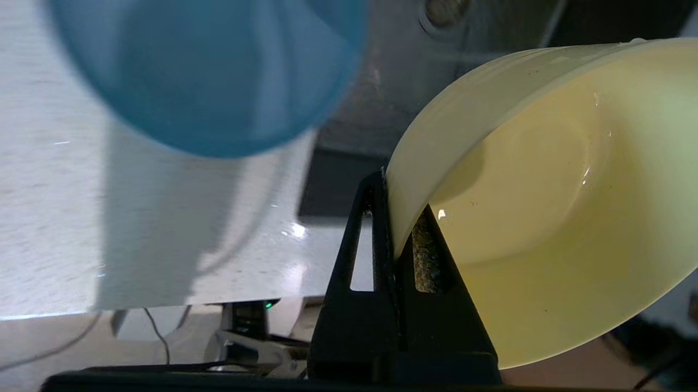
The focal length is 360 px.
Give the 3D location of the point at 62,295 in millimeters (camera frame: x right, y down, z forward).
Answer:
(-256, 86, 316)

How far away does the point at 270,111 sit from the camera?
30.0 centimetres

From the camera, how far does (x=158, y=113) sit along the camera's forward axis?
0.872ft

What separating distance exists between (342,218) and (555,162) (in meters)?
0.26

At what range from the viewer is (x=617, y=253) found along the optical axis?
0.17 m

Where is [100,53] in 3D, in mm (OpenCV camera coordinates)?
(-164, -97, 234)

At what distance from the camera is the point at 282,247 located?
39.1cm

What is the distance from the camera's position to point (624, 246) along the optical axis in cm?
17.0

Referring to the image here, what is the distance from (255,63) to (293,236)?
7.20 inches

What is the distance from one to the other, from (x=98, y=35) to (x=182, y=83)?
0.06 metres

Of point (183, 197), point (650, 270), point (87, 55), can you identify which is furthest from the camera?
point (183, 197)

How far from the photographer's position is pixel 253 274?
0.39 meters

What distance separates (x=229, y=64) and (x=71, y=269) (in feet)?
0.74

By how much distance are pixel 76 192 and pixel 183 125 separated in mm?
105

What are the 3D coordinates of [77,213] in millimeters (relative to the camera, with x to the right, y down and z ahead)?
(-224, 11, 292)

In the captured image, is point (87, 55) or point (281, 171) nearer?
point (87, 55)

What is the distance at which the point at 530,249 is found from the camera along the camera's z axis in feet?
0.64

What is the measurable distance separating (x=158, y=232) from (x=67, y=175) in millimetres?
84

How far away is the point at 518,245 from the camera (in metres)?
0.19

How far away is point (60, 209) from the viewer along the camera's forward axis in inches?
11.26

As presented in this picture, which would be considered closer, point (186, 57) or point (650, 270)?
point (650, 270)

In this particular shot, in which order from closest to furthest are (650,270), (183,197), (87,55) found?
1. (650,270)
2. (87,55)
3. (183,197)

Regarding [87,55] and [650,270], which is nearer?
[650,270]
